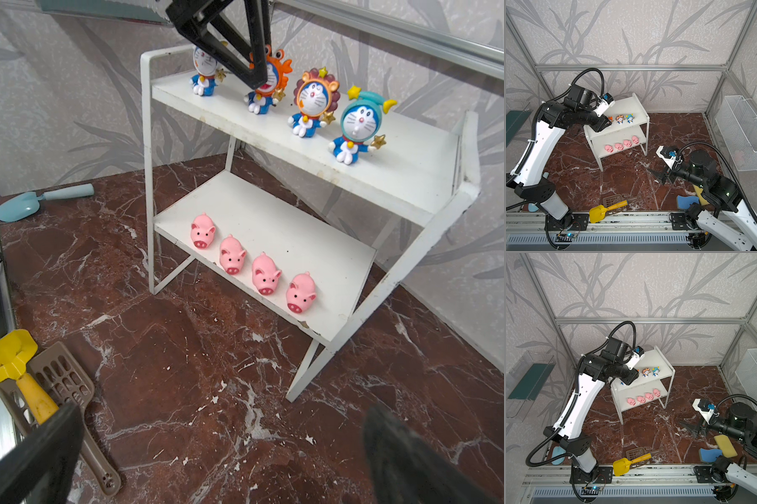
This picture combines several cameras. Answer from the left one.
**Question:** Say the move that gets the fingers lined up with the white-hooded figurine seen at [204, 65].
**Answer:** In the wrist camera view, aligning the jaws with the white-hooded figurine seen at [204, 65] takes a move of 1.0 cm left and 11.6 cm up.

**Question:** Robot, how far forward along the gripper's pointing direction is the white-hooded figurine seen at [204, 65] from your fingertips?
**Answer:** Projected onto the approach axis, the distance from the fingertips to the white-hooded figurine seen at [204, 65] comes to 25.3 cm.

